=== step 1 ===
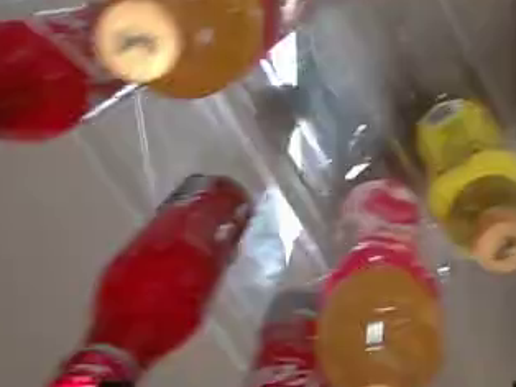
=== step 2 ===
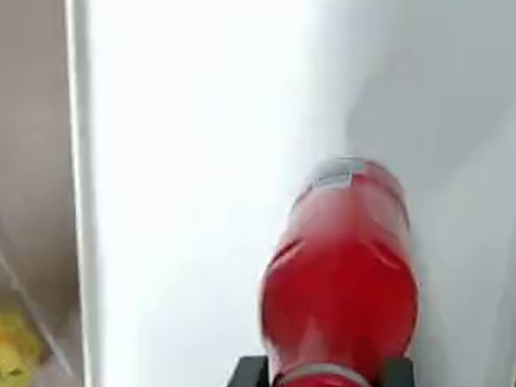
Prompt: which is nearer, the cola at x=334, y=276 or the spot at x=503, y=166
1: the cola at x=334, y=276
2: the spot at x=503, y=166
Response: 1

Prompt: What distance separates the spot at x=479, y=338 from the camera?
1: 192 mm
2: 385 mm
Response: 2

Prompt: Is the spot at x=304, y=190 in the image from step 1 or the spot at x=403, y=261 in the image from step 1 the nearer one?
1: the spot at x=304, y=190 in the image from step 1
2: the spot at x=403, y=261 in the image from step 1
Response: 2

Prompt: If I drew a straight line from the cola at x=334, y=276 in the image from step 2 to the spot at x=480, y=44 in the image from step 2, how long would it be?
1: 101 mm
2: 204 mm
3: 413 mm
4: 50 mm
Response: 2

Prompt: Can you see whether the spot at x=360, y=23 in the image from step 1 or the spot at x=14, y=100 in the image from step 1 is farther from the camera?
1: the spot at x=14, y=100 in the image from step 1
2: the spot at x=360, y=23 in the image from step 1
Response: 2

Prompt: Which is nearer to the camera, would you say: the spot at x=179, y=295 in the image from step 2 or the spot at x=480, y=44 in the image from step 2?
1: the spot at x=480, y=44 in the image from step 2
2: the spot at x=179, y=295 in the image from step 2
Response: 1

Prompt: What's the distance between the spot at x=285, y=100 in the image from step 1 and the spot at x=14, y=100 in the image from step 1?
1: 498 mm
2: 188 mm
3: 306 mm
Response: 3

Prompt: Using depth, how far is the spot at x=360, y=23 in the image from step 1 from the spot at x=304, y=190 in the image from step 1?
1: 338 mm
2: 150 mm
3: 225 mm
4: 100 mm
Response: 2

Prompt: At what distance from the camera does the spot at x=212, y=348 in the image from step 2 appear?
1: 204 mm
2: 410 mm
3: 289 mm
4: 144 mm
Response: 2

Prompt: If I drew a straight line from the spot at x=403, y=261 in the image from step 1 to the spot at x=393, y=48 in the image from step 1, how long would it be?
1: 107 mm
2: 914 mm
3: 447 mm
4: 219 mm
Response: 4

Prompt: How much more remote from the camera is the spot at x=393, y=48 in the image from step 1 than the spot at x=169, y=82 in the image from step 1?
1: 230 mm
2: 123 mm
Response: 1

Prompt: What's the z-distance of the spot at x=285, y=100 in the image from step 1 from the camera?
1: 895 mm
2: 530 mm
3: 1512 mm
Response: 2

